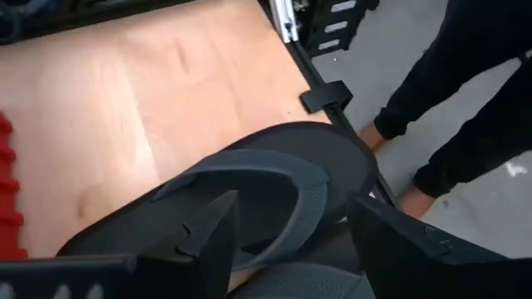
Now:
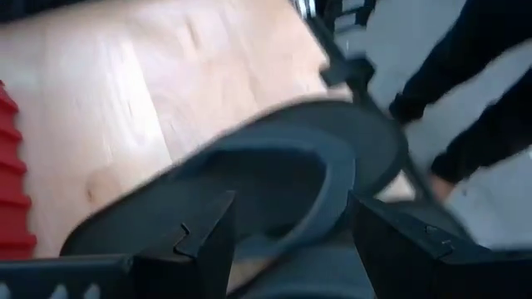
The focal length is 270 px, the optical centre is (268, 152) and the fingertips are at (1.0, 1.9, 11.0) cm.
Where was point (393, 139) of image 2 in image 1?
[365, 163]
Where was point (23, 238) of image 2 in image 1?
[14, 253]
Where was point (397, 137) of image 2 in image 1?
[369, 161]
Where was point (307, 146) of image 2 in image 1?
[284, 169]
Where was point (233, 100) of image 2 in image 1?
[218, 121]
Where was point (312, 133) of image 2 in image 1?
[289, 158]
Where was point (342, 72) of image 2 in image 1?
[321, 100]
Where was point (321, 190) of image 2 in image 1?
[295, 209]
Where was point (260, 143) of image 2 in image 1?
[242, 164]
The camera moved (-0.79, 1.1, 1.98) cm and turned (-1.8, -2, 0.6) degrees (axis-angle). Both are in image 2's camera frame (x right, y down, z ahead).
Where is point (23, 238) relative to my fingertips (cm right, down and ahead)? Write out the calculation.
In image 1: (14, 253)
Lens distortion: small
Corrected for the turn = (14, 253) rotated by (1.8, 2, -0.6) degrees = (35, 243)
Parallax in x = 35 - 23 = 12 px
Pixels from centre = 35 - 268 = -233 px
Depth = (focal length * move right - pixels from centre * move ahead) / parallax = (270 * (-0.79) - (-233) * 1.98) / 12 = (-213.3 - (-461.34)) / 12 = 248.04 / 12 = 20.7 cm
Right of the camera: about -19.0 cm
Down from the camera: about 6.8 cm
Offset = (right, down, depth) - fingertips = (-19.0, 6.8, 20.7) - (1.0, 1.9, 11.0) = (-20.0, 4.9, 9.7) cm
If I closed now, would that point be between the fingertips? no
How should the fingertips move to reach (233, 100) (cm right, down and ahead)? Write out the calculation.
In image 1: (218, 121)
Lens distortion: small, but there's too little parallax to triangulate reliably
Depth by eye: about 26.1 cm
Right of the camera = (x - centre x) * depth / focal length = (233 - 268) * 26.1 / 270 = -3.4 cm
Down from the camera = (y - centre y) * depth / focal length = (100 - 152) * 26.1 / 270 = -5.0 cm
Offset = (right, down, depth) - fingertips = (-3.4, -5.0, 26.1) - (1.0, 1.9, 11.0) = (-4.4, -6.9, 15.1) cm
If I closed now, would that point be between the fingertips? no
